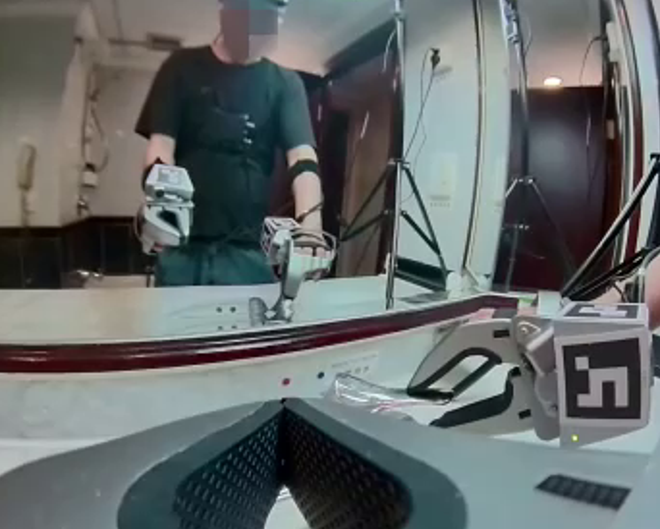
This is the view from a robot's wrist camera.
Query: Judging by depth only, is the surface at <165, 157> nearer to the viewer than the surface at <491, 159>?
Result: yes
Query: Judging by depth only, is the surface at <487, 66> nearer to the viewer than the surface at <16, 267>?
Result: yes
Query: Judging by depth only, is the surface at <477, 85> nearer to the viewer than the surface at <47, 259>?
Result: yes
Query: I'd like the distance from the camera to the surface at <359, 450>. (in m) Reply in plain English.
Result: 0.074m from the camera.
Query: What is the direct line distance between the surface at <47, 259> and the surface at <16, 267> (m)? Reply in plain English.
Result: Just about 0.194m.
Query: Estimate the real-world distance between the surface at <165, 157> and the surface at <491, 159>. (in m) Reply in plain English.
Result: That's roughly 0.998m.
Query: What distance is there between the surface at <487, 66> and the surface at <477, 85> (m)? Reply in plain English.
Result: They're about 0.074m apart.
